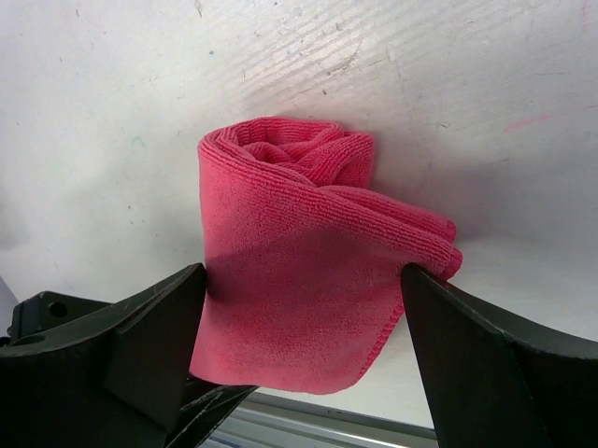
The camera is separated from the rolled towel seen at (299, 243) by 133 mm.
Between pixel (385, 230) and pixel (184, 186), the nearer to the camera turns out to be pixel (385, 230).
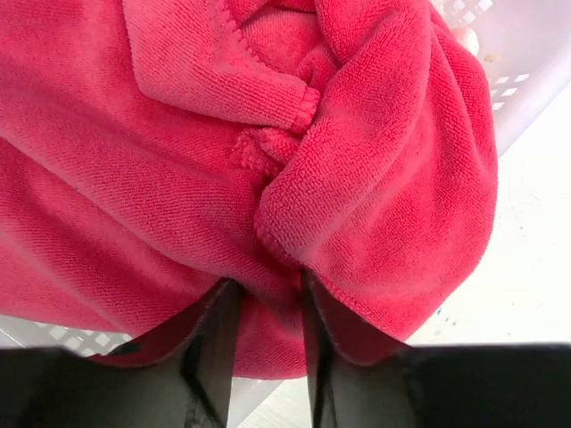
The camera is separated from the pink-red towel seen at (178, 178) by 127 mm.
Between pixel (454, 383) and pixel (401, 161), the nearer to the camera turns out to be pixel (454, 383).
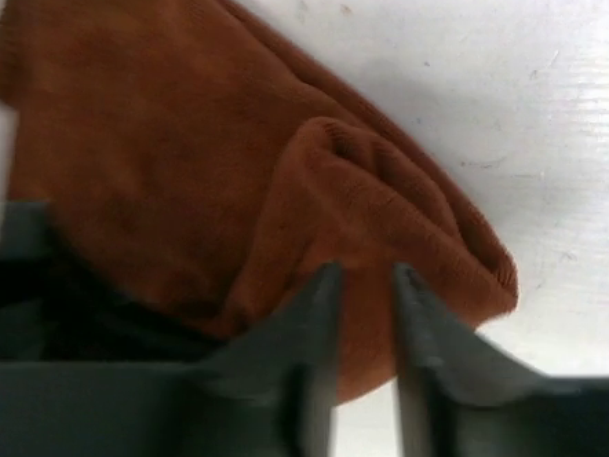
The camera is separated from pixel (230, 248) by 206 mm.
Between pixel (382, 143) and pixel (462, 377), the nearer to the camera turns out to be pixel (462, 377).
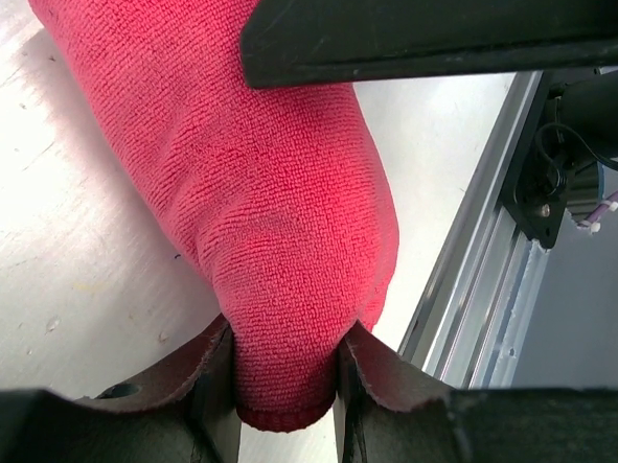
The camera is separated from the towel seen at (265, 190) by 103 mm.
Between pixel (339, 350) and the aluminium rail seen at (496, 275), the nearer to the camera turns out to be pixel (339, 350).
